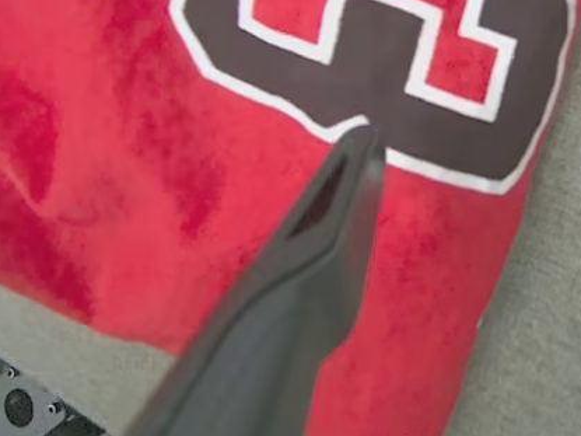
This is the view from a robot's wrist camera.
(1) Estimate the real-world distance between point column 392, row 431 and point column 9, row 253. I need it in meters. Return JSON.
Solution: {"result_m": 0.094}
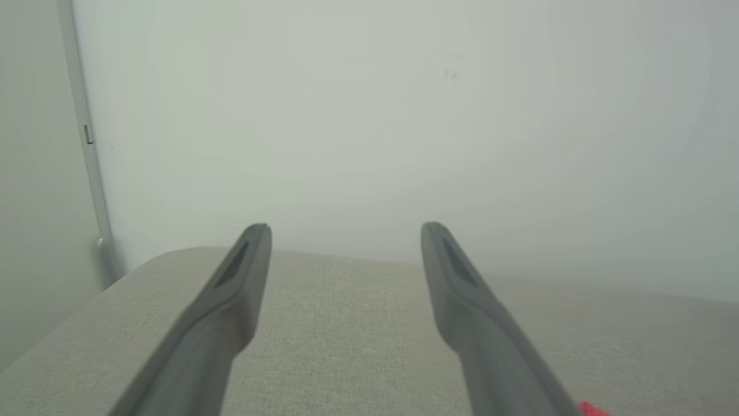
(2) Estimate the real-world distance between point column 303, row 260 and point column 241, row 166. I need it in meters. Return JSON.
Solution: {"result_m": 0.283}
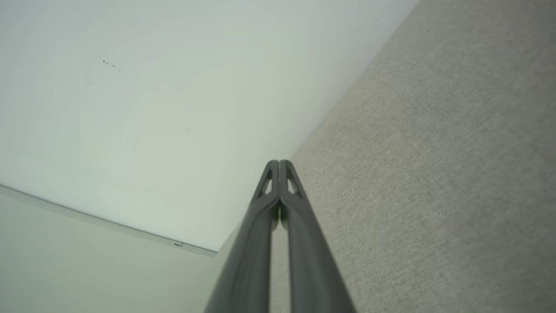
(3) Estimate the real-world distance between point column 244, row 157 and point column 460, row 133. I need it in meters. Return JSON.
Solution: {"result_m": 0.577}
